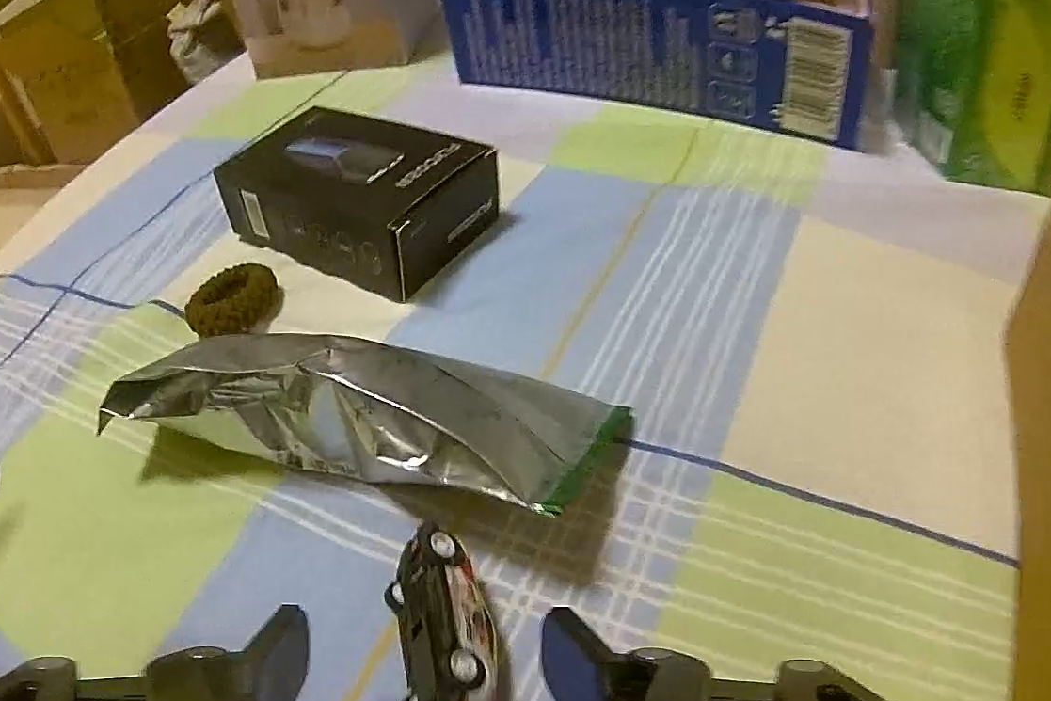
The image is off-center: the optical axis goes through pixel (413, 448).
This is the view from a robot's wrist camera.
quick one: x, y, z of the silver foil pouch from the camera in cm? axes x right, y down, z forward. -1.4, -1.4, 21.5
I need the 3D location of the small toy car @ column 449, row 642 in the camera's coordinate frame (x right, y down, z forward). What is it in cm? 0.7, 5.0, 18.5
